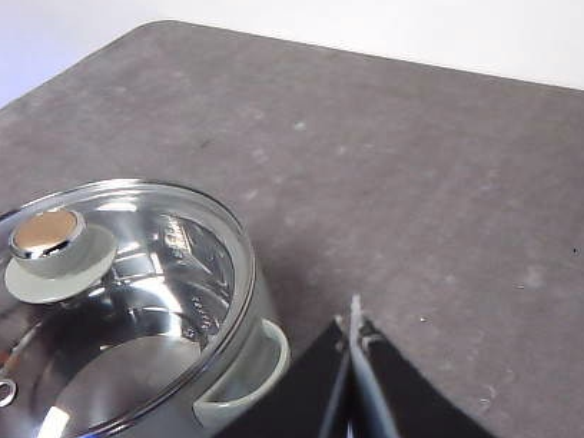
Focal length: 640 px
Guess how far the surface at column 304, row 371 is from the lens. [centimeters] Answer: About 10.4 centimeters from the camera.
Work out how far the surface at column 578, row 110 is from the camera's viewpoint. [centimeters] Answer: Estimated at 74.7 centimeters.
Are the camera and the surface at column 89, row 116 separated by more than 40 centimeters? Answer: yes
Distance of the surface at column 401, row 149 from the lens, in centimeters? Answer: Somewhere near 74.0 centimeters.
